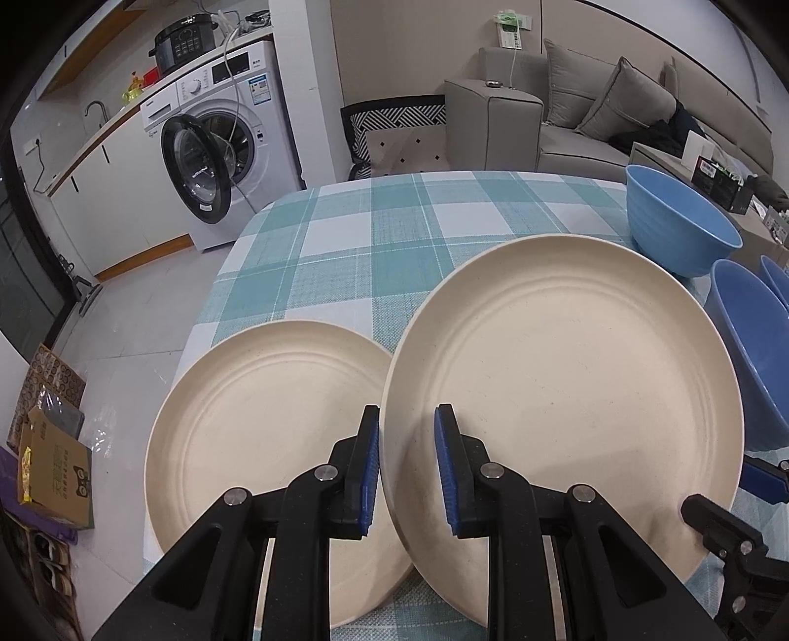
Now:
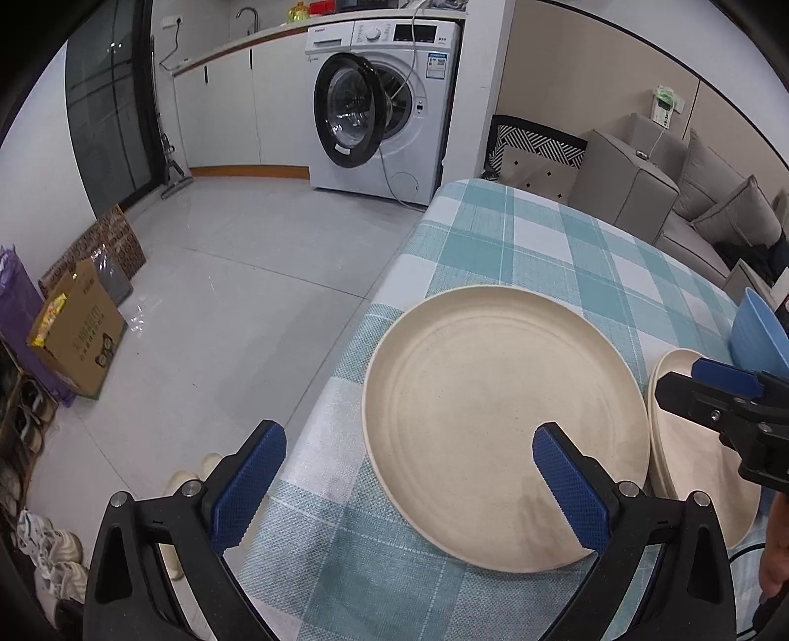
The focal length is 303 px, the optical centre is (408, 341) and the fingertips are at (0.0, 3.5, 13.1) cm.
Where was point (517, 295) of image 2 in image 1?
[250, 335]
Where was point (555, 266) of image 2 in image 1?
[345, 259]
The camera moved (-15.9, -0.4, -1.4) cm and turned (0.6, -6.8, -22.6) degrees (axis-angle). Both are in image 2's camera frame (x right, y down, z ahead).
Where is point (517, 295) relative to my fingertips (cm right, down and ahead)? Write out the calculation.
Match in image 1: (250, 335)
Lens distortion: too large to triangulate
Depth by eye ≈ 22.9 cm
Right of the camera ≈ 8.7 cm
Down from the camera ≈ -3.7 cm
Offset = (right, down, depth) - fingertips = (8.7, -3.7, 22.9) - (0.0, 3.5, 13.1) = (8.7, -7.2, 9.8) cm
Is that point where the fingertips would close? no
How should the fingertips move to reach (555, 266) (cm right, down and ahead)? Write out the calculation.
Match in image 1: (345, 259)
Lens distortion: too large to triangulate
Depth by eye ≈ 30.5 cm
Right of the camera ≈ 16.6 cm
Down from the camera ≈ -8.5 cm
Offset = (right, down, depth) - fingertips = (16.6, -8.5, 30.5) - (0.0, 3.5, 13.1) = (16.6, -12.0, 17.4) cm
Is that point where the fingertips would close? no
